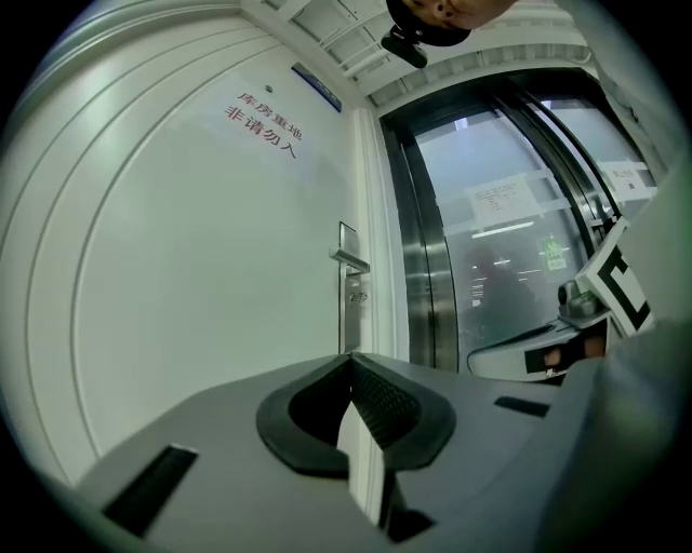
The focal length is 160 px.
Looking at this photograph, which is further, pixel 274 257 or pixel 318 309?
pixel 318 309

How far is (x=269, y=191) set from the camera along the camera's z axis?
26.4cm

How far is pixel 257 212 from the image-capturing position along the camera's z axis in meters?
0.24

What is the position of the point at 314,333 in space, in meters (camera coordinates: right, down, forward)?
(-0.063, 0.110, 0.299)

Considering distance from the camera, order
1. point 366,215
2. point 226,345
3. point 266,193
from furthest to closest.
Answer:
1. point 366,215
2. point 266,193
3. point 226,345

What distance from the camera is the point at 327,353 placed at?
0.31 m

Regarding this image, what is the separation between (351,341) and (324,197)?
36.4cm

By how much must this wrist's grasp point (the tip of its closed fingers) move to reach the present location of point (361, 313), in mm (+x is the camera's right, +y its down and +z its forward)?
(30, 45, 307)

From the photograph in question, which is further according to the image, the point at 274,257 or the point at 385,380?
the point at 274,257

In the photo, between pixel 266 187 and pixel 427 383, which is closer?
pixel 427 383

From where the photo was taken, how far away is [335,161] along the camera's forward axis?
44.7 cm

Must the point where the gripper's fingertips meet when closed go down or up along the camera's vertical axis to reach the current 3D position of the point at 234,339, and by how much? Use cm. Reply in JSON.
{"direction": "down", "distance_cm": 3.3}

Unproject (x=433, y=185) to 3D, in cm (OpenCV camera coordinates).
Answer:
(47.8, -50.7, 77.8)

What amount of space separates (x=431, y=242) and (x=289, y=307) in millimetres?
732

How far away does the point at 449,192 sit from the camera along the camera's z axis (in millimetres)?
718

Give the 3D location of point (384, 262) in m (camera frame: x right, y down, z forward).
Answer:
(0.114, -0.040, 0.489)

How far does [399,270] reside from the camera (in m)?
0.61

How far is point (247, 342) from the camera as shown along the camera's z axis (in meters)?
0.20

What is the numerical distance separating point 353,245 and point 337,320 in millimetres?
204

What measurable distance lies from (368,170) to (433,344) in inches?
30.44

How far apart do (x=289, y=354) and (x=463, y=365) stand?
71.6cm

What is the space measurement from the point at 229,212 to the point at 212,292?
0.12m

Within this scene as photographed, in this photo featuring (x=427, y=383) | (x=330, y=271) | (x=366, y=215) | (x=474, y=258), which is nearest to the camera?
(x=427, y=383)

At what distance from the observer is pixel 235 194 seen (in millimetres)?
213

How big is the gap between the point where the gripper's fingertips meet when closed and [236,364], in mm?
186

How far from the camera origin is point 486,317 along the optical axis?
544 mm

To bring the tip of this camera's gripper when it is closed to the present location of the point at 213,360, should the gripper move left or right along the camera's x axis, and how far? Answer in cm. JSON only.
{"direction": "left", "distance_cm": 17.8}
